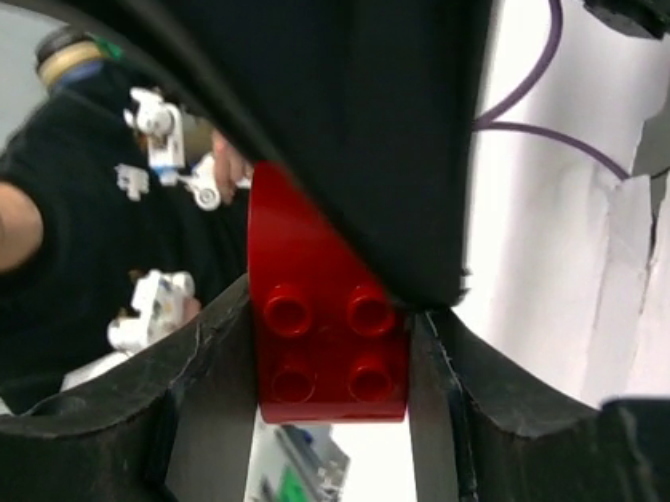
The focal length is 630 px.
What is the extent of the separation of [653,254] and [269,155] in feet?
1.286

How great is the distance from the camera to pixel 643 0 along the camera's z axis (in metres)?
0.322

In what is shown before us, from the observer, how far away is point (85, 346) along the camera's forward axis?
110.6 cm

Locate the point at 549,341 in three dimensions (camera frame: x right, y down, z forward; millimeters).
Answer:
(178, 75, 522)

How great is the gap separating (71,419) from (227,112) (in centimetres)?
5.3

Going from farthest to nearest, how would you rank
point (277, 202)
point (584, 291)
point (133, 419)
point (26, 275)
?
1. point (26, 275)
2. point (584, 291)
3. point (277, 202)
4. point (133, 419)

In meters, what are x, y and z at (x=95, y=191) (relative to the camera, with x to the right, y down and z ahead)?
(-0.416, -0.105, 1.098)

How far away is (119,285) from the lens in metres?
1.104

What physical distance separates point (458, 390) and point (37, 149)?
115.6 cm

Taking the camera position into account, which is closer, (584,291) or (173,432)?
(173,432)

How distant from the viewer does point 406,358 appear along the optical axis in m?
0.125

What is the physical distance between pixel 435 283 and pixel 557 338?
0.439 meters

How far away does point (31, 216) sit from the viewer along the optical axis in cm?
102.5

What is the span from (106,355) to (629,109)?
3.072ft

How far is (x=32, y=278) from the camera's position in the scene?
3.443 feet

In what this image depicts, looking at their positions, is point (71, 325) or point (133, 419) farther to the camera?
point (71, 325)

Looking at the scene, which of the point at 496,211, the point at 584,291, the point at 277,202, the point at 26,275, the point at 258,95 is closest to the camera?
the point at 258,95

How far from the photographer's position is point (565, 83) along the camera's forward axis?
0.581 metres

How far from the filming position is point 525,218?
59.2cm

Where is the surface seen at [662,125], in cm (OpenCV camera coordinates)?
(24.5, -9.4, 45.6)

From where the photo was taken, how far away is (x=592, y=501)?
0.116ft

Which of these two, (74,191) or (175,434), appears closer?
(175,434)

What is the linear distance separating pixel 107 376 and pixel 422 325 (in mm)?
51
